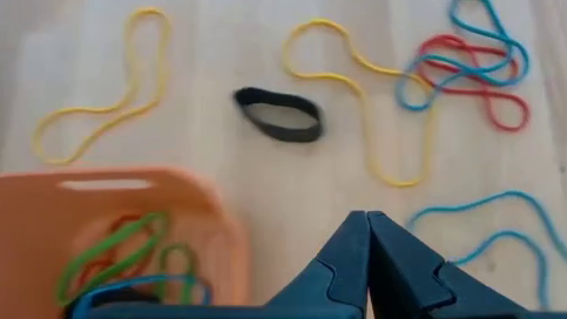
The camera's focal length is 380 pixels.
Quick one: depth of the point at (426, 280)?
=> 6.4 cm
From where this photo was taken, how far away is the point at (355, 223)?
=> 9.5 cm
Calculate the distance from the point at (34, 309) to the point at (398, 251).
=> 24.0 cm
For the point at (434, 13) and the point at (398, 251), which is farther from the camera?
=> the point at (434, 13)
